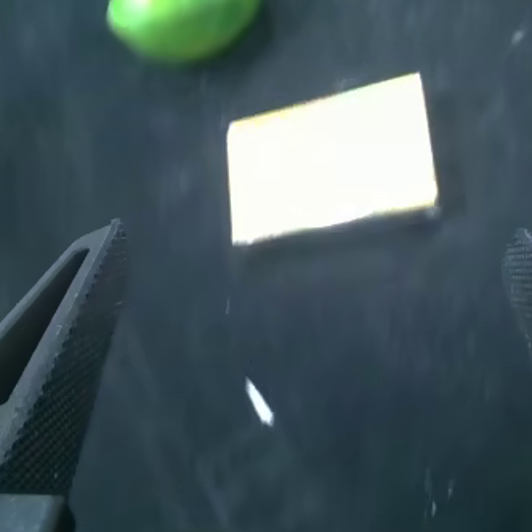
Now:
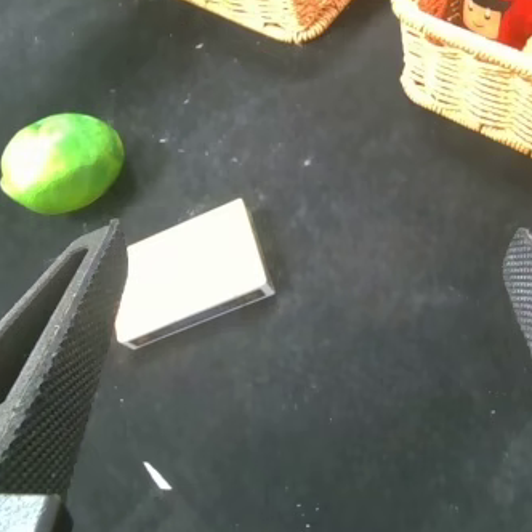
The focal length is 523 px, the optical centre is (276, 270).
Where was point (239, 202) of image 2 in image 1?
[414, 79]
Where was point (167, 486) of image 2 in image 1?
[270, 419]
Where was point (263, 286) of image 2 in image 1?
[427, 205]
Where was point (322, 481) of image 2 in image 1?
[463, 466]
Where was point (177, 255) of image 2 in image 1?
[319, 141]
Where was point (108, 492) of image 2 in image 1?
[203, 407]
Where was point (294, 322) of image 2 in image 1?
[460, 259]
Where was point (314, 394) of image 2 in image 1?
[472, 358]
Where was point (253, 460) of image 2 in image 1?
[379, 417]
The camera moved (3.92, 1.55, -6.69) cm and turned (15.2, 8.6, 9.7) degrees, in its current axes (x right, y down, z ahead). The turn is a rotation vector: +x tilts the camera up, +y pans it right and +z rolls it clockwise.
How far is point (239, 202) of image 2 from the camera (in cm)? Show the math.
Match in image 1: (414, 79)
Lens distortion: small
Corrected for the turn = (414, 79) rotated by (-15.2, -8.6, -9.7) degrees = (307, 216)
Parallax in x = 307 - 239 = 68 px
Pixels from centre = 307 - 276 = 31 px
Depth = (focal length · move right - pixels from centre · move ahead) / parallax = (523 · 3.92 - 31 · (-6.69)) / 68 = (2050.16 - (-207.39)) / 68 = 2257.55 / 68 = 33.2 cm
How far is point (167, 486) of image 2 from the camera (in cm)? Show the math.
Match in image 1: (270, 419)
Lens distortion: small
Corrected for the turn = (270, 419) rotated by (-15.2, -8.6, -9.7) degrees = (227, 593)
Parallax in y = 593 - 486 = 107 px
Pixels from centre = 593 - 270 = 323 px
Depth = (focal length · move down - pixels from centre · move ahead) / parallax = (523 · 1.55 - 323 · (-6.69)) / 107 = (810.65 - (-2160.87)) / 107 = 2971.52 / 107 = 27.8 cm
